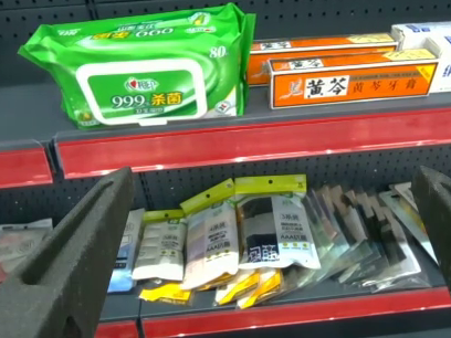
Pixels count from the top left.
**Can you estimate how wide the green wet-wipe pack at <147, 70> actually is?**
11cm

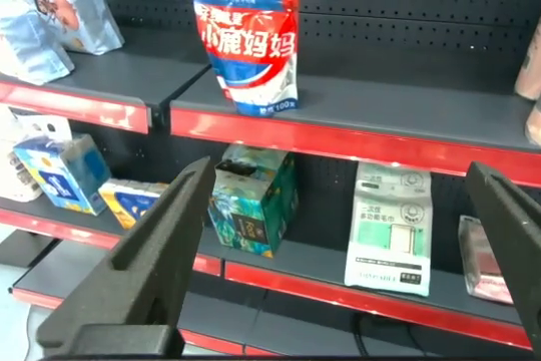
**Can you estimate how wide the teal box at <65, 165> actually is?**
20cm

